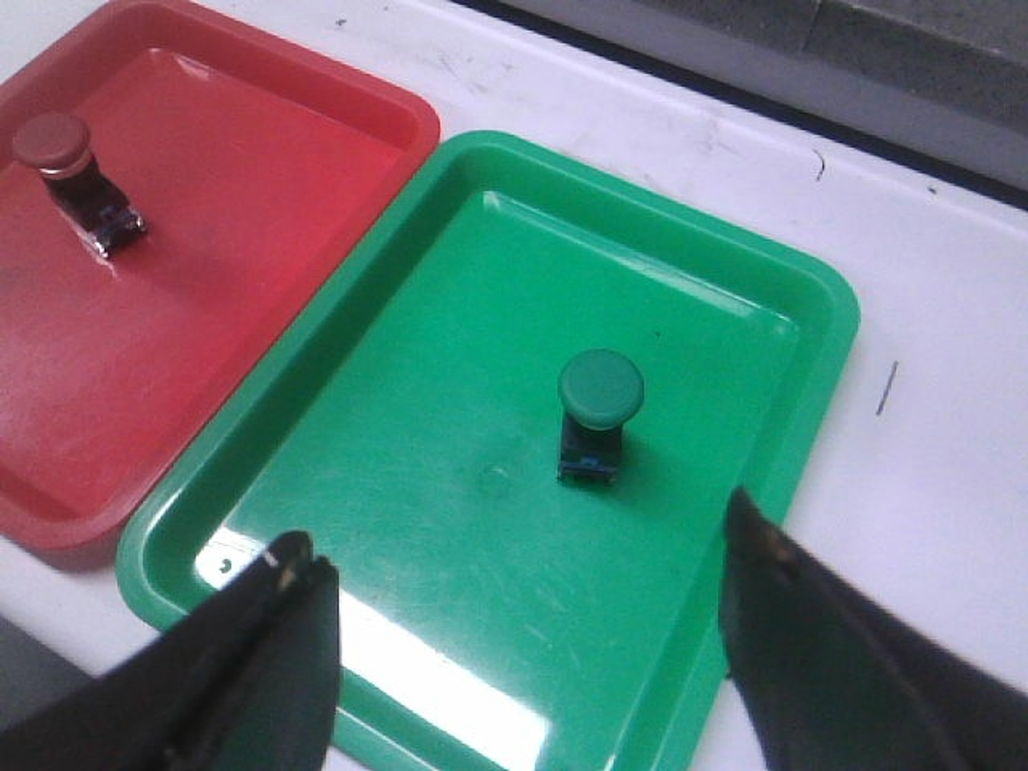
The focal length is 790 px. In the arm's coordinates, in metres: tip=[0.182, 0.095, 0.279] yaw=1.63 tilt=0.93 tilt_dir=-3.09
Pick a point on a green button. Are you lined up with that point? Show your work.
Green button: at (601, 384)
Where the gripper would land, going straight down: below the image
Error right in the image: about 0.035 m
Error up in the image: about 0.142 m
Image right, in the arm's axes = (cos(yaw), sin(yaw)) = (cos(1.63), sin(1.63)) = (-0.059, 0.998)
Image up, in the arm's axes = (-sin(yaw), cos(yaw)) = (-0.998, -0.059)
Move = error right * image right + error up * image up = 0.035 * (-0.059, 0.998) + 0.142 * (-0.998, -0.059) = (-0.144, 0.027) m
Target = tip + move = (0.182, 0.095) + (-0.144, 0.027) = (0.038, 0.122) m
Length of the move = sqrt((-0.144)^2 + 0.027^2) = 0.147 m
Lined up (within 0.02 m)? 0.147 >= 0.02, so no
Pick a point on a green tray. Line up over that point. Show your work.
Green tray: at (530, 614)
Where the gripper would land, going straight down: below the image
Error right in the image: about 0.004 m
Error up in the image: about 0.065 m
Image right, in the arm's axes = (cos(yaw), sin(yaw)) = (cos(1.63), sin(1.63)) = (-0.059, 0.998)
Image up, in the arm's axes = (-sin(yaw), cos(yaw)) = (-0.998, -0.059)
Move = error right * image right + error up * image up = 0.004 * (-0.059, 0.998) + 0.065 * (-0.998, -0.059) = (-0.065, 0.000) m
Target = tip + move = (0.182, 0.095) + (-0.065, 0.000) = (0.117, 0.095) m
Length of the move = sqrt((-0.065)^2 + 0.000^2) = 0.065 m
Lined up before the move (within 0.02 m)? 0.065 >= 0.02, so no
